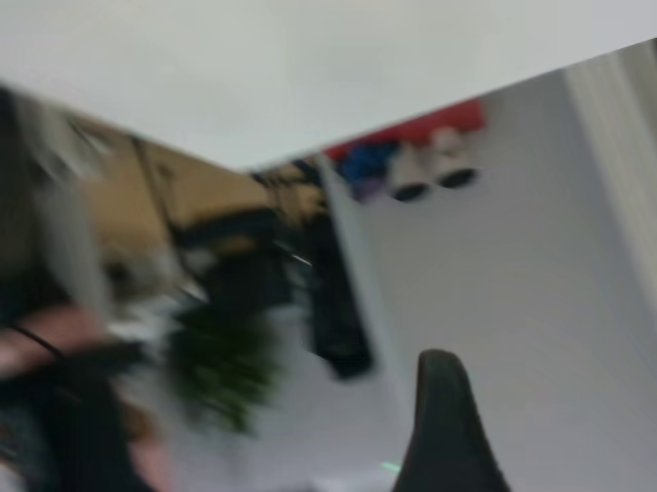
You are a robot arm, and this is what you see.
The estimated depth of the spot at (455, 303) from the camera is one hundred fifty-four centimetres.
In this image, the depth of the spot at (539, 228) is roughly one hundred forty-six centimetres.
From the lens, the spot at (525, 125) is about one hundred forty-nine centimetres away.
In terms of distance to the camera, between the spot at (241, 383) and the spot at (621, 287) the larger belongs to the spot at (241, 383).
Going straight from the spot at (241, 383) to the spot at (621, 287) covers two hundred eighty-eight centimetres.
